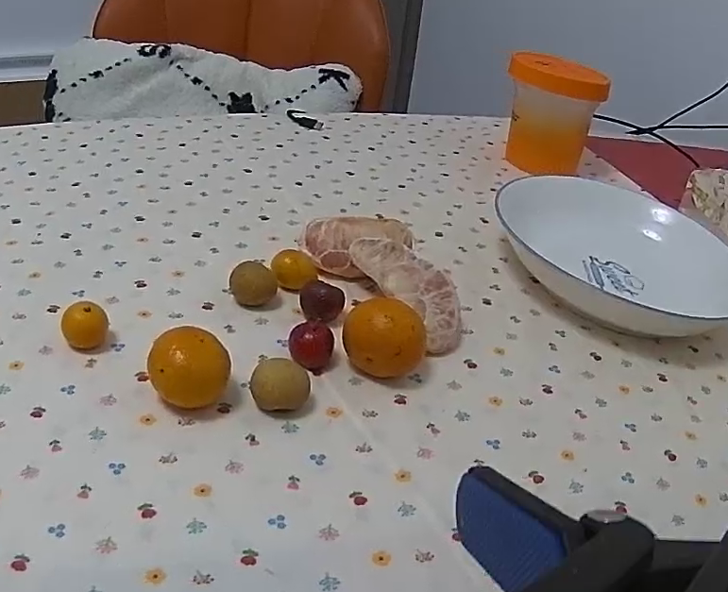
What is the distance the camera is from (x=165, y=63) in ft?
3.141

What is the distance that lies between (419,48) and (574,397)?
5.881 ft

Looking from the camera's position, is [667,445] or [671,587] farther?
[667,445]

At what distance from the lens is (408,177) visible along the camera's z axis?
1.986 ft

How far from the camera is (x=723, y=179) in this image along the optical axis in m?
0.596

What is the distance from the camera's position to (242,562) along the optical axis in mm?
253

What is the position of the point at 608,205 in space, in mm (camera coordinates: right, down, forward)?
(205, -74, 558)

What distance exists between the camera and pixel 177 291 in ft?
1.321

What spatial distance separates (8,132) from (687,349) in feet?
1.956

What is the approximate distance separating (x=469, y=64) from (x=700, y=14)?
772mm

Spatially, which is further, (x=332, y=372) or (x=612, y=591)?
(x=332, y=372)

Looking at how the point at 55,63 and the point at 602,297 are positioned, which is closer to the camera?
the point at 602,297

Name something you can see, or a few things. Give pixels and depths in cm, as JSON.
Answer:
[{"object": "bench", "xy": [143, 526], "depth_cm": 25.8}]

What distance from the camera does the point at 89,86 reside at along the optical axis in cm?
93.1

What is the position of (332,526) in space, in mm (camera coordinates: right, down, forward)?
(-11, 93, 276)

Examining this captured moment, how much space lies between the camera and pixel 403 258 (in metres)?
0.423

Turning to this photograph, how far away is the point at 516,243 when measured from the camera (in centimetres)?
44.8

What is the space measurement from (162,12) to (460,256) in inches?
30.81
